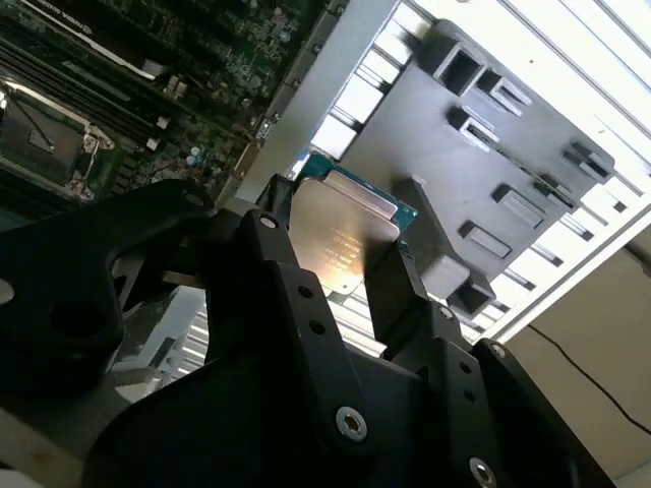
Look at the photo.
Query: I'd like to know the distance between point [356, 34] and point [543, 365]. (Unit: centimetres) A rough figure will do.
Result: 196 centimetres
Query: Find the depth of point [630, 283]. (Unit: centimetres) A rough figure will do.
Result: 150 centimetres
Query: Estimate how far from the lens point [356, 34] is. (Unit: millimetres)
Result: 162 millimetres
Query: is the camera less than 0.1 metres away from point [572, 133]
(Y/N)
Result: N
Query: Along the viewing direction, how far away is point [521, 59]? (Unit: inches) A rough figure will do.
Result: 13 inches
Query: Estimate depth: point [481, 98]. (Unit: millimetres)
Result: 338 millimetres
